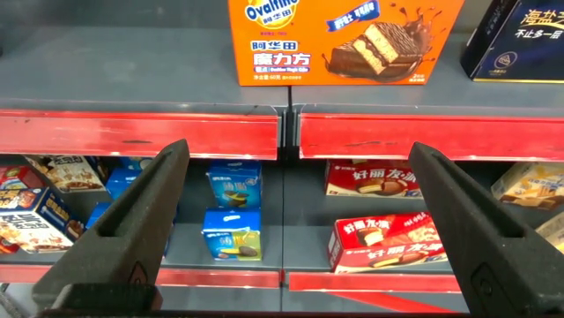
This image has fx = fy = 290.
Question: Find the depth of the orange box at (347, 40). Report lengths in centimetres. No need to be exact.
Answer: Roughly 23 cm from the viewpoint.

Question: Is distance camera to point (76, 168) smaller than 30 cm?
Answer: No.

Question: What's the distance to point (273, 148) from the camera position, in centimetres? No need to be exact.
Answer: That's 26 cm.

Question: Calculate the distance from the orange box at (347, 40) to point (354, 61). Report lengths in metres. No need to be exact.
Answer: Approximately 0.02 m.

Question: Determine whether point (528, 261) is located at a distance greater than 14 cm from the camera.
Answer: No.

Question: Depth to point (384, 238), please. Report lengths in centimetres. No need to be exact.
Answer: 46 cm, roughly.

